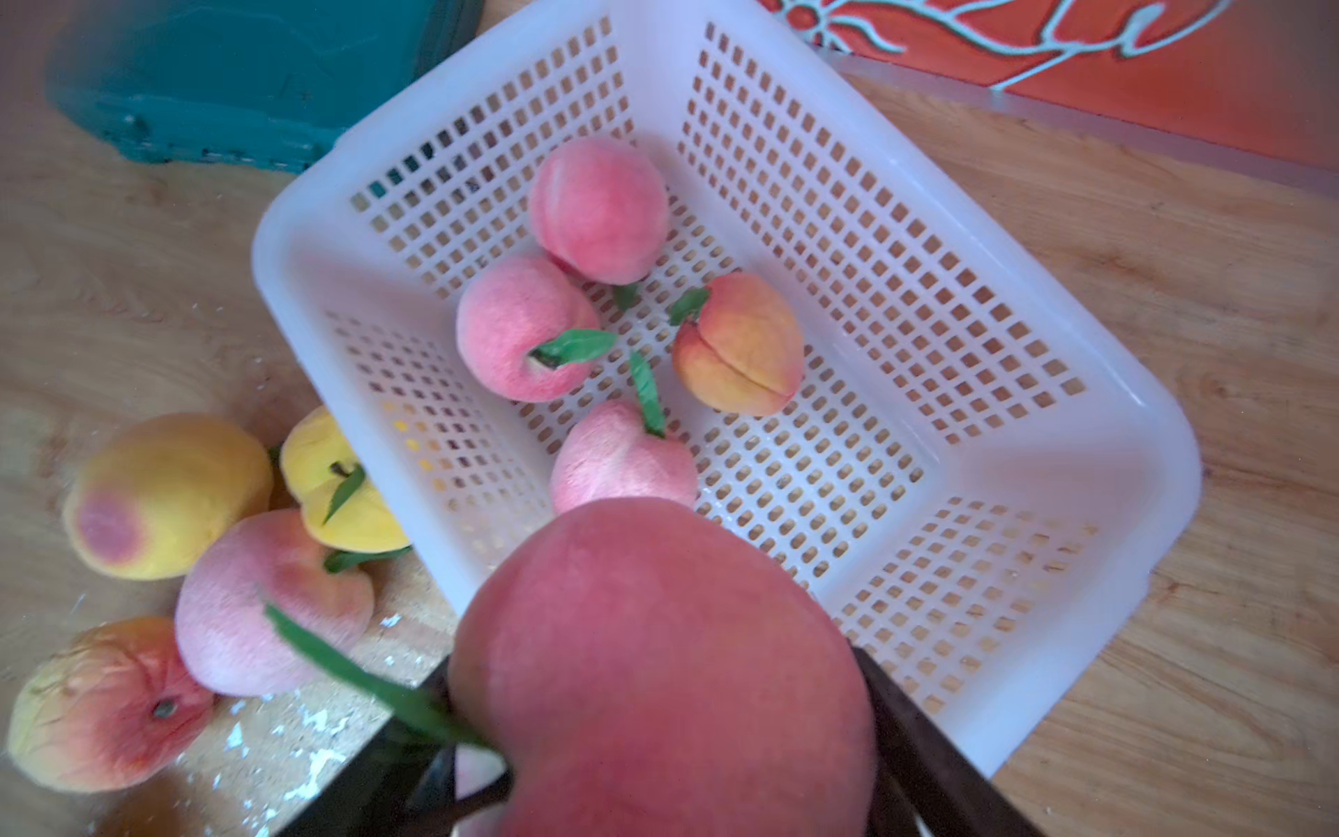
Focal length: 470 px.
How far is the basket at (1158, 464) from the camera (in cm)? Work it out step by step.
Actual size: about 35.9 cm
Edge pixels: (389, 102), (1044, 715)
Apparent size = sqrt((1044 - 389)^2 + (715 - 102)^2) = 897 px
Depth = focal length * actual size / apparent size = 470 * 35.9 / 897 = 18.8 cm
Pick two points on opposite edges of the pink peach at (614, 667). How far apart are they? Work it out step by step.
Actual size: about 7.0 cm
Edge pixels: (450, 667), (859, 667)
Apparent size = 859 - 450 = 409 px
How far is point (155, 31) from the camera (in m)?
0.30
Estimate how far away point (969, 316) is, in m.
0.23
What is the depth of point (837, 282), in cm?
27.8
